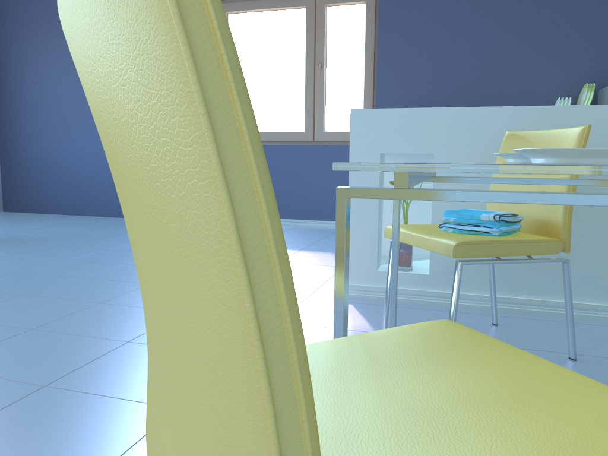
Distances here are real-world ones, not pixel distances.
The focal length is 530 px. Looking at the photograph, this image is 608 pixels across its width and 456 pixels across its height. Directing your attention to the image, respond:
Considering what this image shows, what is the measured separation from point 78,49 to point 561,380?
1.68 feet

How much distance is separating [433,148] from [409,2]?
2524 mm

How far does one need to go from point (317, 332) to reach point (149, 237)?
5.18 ft

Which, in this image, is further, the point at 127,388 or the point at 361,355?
the point at 127,388

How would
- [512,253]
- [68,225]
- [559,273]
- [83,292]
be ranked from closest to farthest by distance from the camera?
[512,253]
[559,273]
[83,292]
[68,225]

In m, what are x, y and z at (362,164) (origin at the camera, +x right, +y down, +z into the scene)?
(0.08, -0.09, 0.72)

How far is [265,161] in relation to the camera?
0.21 metres

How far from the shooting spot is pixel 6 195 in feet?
18.2

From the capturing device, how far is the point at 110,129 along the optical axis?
11.6 inches

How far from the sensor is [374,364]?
56cm

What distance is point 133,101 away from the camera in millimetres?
234

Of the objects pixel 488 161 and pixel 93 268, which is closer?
pixel 488 161

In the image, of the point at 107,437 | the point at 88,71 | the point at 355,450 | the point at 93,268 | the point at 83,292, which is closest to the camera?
the point at 88,71

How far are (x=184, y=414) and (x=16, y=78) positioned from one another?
19.7 ft

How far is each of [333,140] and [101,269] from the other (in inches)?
93.1

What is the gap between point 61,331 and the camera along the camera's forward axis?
5.93ft

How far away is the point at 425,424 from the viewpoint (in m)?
0.44

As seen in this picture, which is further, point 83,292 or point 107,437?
point 83,292

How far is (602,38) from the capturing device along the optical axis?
3774 millimetres

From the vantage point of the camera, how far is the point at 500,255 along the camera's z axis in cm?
144

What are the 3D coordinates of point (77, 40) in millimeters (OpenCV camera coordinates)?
(-125, -104, 292)

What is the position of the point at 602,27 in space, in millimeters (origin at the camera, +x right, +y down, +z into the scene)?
(2138, -1433, 3766)

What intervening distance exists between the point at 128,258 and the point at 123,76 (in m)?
3.03
